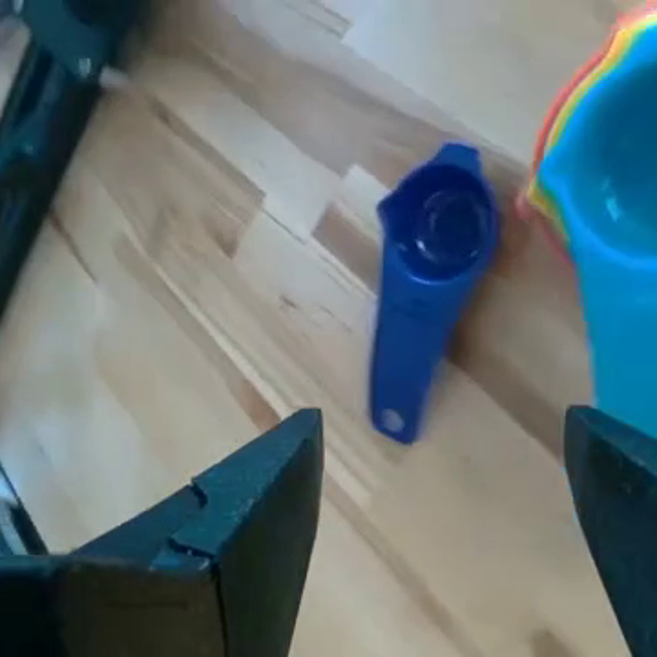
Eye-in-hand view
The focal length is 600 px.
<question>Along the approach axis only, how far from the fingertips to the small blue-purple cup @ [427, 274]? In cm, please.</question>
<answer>15</answer>
